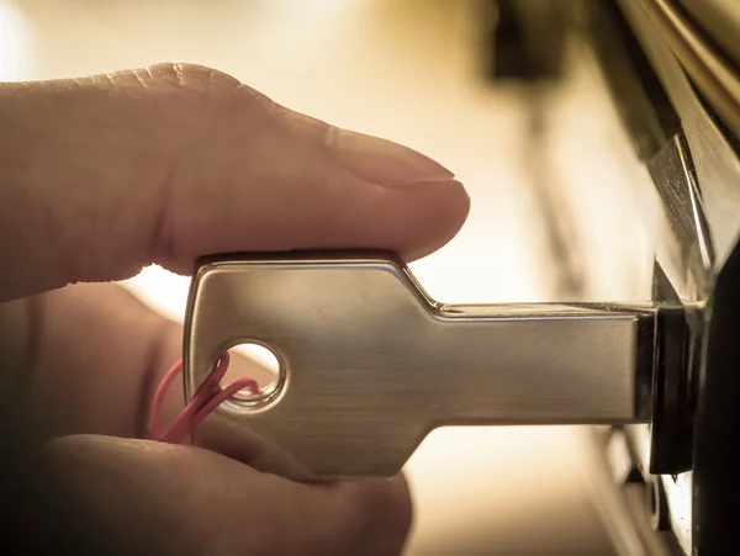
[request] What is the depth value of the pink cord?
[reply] 14.1 centimeters
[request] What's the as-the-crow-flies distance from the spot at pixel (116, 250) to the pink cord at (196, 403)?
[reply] 1.9 centimeters
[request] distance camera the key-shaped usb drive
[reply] 13.7 centimeters
